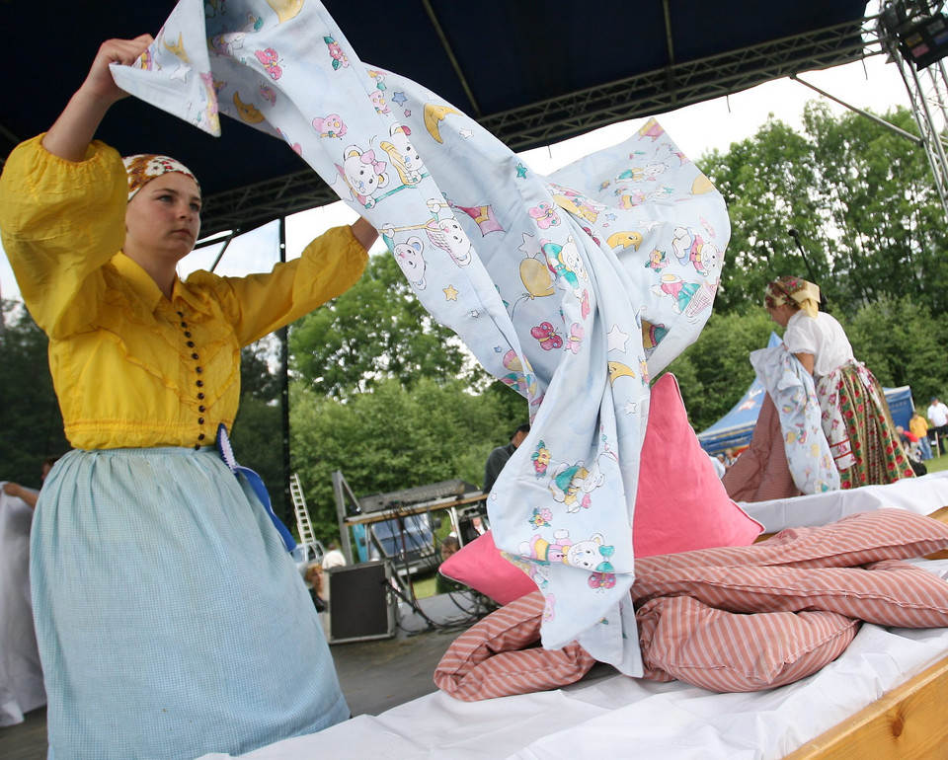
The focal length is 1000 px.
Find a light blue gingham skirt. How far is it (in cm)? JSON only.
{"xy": [170, 611], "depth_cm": 165.2}
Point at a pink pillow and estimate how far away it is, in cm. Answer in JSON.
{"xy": [660, 504], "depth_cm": 197.9}
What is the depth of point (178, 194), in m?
1.921
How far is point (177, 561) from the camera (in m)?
1.683
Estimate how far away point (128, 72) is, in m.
1.535
